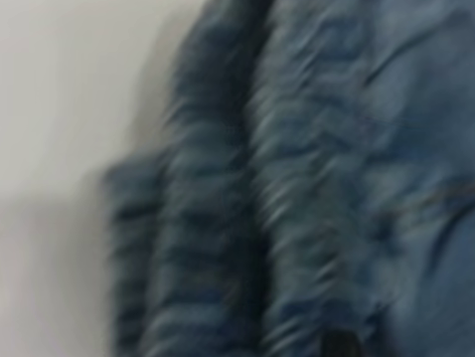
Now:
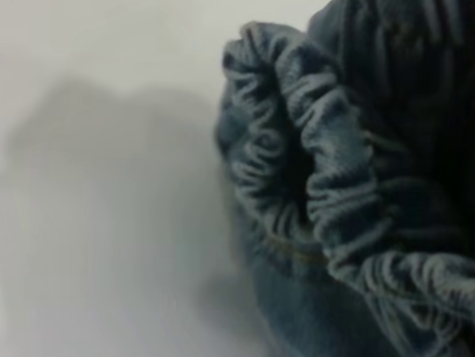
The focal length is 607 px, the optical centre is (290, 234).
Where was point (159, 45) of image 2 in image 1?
out of view
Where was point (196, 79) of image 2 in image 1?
out of view
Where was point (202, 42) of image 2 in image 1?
out of view
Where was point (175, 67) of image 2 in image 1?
out of view
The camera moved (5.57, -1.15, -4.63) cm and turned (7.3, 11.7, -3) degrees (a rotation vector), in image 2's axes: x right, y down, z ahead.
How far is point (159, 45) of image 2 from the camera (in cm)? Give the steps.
In image 1: out of view, so can't triangulate
Depth: about 26.1 cm
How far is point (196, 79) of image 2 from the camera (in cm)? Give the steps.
In image 1: out of view, so can't triangulate
Depth: about 26.4 cm
